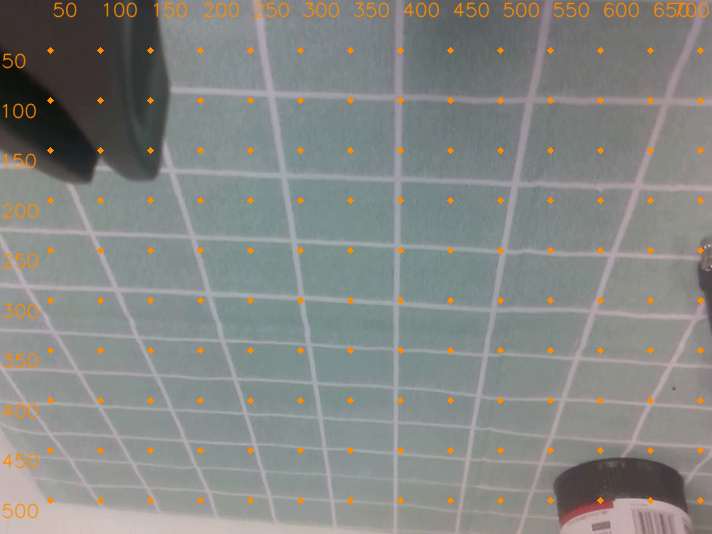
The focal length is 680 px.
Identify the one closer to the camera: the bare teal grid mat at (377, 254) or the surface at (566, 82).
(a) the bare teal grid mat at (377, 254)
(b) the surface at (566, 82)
b
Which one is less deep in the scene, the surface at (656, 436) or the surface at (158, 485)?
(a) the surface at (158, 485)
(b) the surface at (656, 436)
b
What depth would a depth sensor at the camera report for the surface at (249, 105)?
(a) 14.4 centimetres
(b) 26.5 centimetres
b
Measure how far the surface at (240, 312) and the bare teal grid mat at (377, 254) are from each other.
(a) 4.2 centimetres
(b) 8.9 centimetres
b
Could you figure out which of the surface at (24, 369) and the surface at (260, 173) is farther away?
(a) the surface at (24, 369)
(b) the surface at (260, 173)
a
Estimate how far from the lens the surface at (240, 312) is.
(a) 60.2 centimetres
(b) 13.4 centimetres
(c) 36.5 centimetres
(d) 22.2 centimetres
c
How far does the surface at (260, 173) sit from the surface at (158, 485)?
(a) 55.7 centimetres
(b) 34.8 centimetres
b
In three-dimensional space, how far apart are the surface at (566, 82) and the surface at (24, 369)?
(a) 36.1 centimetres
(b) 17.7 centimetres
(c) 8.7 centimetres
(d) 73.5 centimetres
a
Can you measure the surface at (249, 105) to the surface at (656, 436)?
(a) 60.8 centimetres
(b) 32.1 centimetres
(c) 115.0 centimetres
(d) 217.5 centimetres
b
